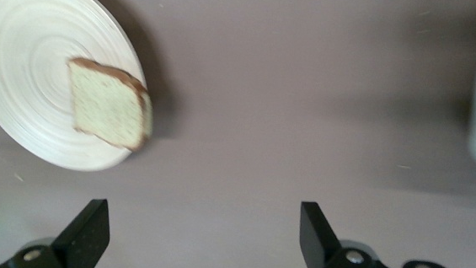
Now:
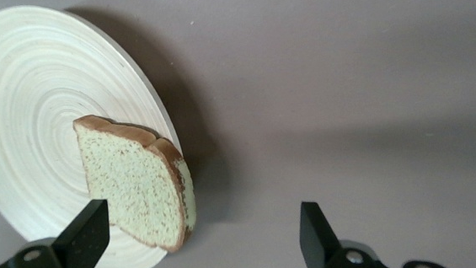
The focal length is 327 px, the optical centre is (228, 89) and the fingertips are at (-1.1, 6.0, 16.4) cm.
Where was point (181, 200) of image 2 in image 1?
[144, 118]
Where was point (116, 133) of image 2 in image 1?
[102, 72]
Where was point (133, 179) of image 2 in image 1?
[111, 103]
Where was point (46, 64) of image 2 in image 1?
[48, 16]
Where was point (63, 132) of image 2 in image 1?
[54, 66]
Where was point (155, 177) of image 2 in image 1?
[128, 102]
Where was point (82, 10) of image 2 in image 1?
out of view
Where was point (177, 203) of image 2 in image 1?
[141, 119]
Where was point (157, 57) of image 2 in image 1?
[134, 23]
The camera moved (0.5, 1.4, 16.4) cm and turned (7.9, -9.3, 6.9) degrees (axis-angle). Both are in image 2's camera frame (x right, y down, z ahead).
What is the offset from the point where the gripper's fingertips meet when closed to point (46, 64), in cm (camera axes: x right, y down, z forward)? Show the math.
Match in image 1: (48, 16)
Lens distortion: small
With the camera's turn undone = (48, 16) rotated by (-7.9, 9.3, -6.9) degrees = (110, 83)
Disparity in x = 110 − 46 = 64 px
Pixels from centre = 110 − 228 = -118 px
Depth = (focal length × move right − pixels from centre × move ahead) ÷ disparity = (327 × 0.5 − (-118) × 16.4) ÷ 64 = (163.5 − (-1935.2)) ÷ 64 = 2098.7 ÷ 64 = 32.8 cm
Right of the camera ≈ -18.4 cm
Down from the camera ≈ -2.6 cm
From the fingertips = (right, down, depth) − fingertips = (-18.4, -2.6, 32.8) − (-1.1, 6.0, 16.4) = (-17.3, -8.6, 16.4) cm
Between the fingers? no
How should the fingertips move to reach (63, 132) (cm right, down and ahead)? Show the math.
Match in image 1: (54, 66)
Lens distortion: small
With the camera's turn undone = (54, 66) rotated by (-7.9, 9.3, -6.9) degrees = (118, 128)
Disparity in x = 118 − 63 = 55 px
Pixels from centre = 118 − 228 = -110 px
Depth = (focal length × move right − pixels from centre × move ahead) ÷ disparity = (327 × 0.5 − (-110) × 16.4) ÷ 55 = (163.5 − (-1804)) ÷ 55 = 1967.5 ÷ 55 = 35.8 cm
Right of the camera = (x − centre x) × depth ÷ focal length = (63 − 228) × 35.8 ÷ 327 = -18.1 cm
Down from the camera = (y − centre y) × depth ÷ focal length = (132 − 89) × 35.8 ÷ 327 = 4.7 cm
From the fingertips = (right, down, depth) − fingertips = (-18.1, 4.7, 35.8) − (-1.1, 6.0, 16.4) = (-17.0, -1.3, 19.4) cm
Between the fingers? no
